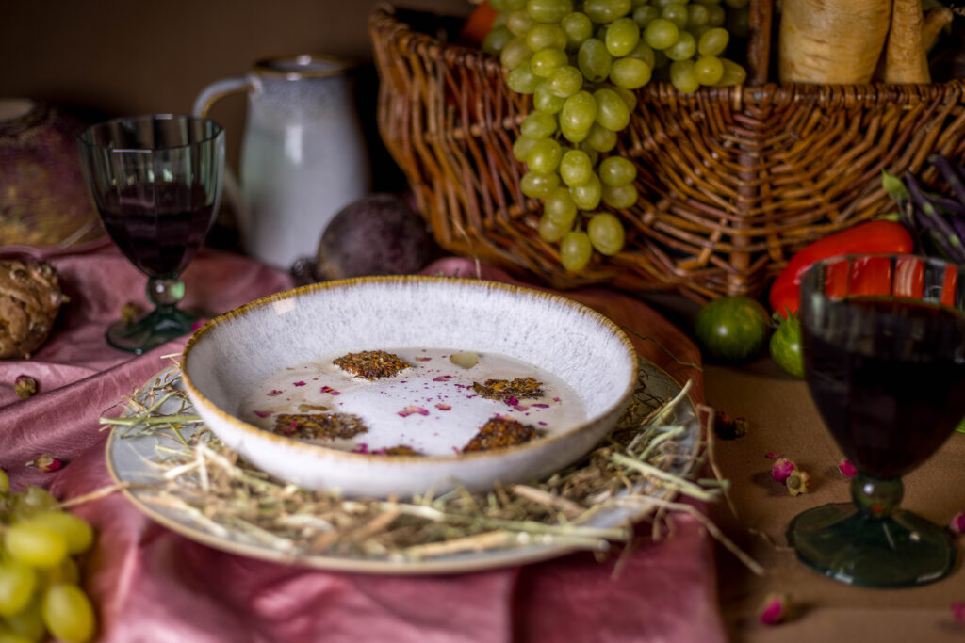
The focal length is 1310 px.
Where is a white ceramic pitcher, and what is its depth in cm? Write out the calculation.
Position in the image: (292, 154)
Endpoints: (285, 266), (300, 56)
Size in the image = √((300 - 285)² + (266 - 56)²) = 211 px
Real size ≈ 15.2 cm
Distance from the camera = focal length · real size / size in the image = 1310 · 15.2 / 211 = 94.4 cm
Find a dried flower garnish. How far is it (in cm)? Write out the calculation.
Position in the image: (319, 426)
Endpoints: (275, 425), (368, 427)
Size in the image = √((368 - 275)² + (427 - 425)²) = 93 px
Real size ≈ 4.5 cm
Distance from the camera = focal length · real size / size in the image = 1310 · 4.5 / 93 = 63.4 cm
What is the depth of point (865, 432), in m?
0.580
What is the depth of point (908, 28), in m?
0.748
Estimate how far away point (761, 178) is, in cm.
78.6
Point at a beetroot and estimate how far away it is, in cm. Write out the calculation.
Position in the image: (373, 240)
Endpoints: (318, 252), (425, 228)
Size in the image = √((425 - 318)² + (252 - 228)²) = 110 px
Real size ≈ 7.3 cm
Distance from the camera = focal length · real size / size in the image = 1310 · 7.3 / 110 = 86.9 cm
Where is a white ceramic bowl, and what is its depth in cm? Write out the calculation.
Position in the image: (410, 326)
Endpoints: (187, 376), (634, 368)
Size in the image = √((634 - 187)² + (376 - 368)²) = 447 px
Real size ≈ 23.7 cm
Distance from the camera = focal length · real size / size in the image = 1310 · 23.7 / 447 = 69.5 cm
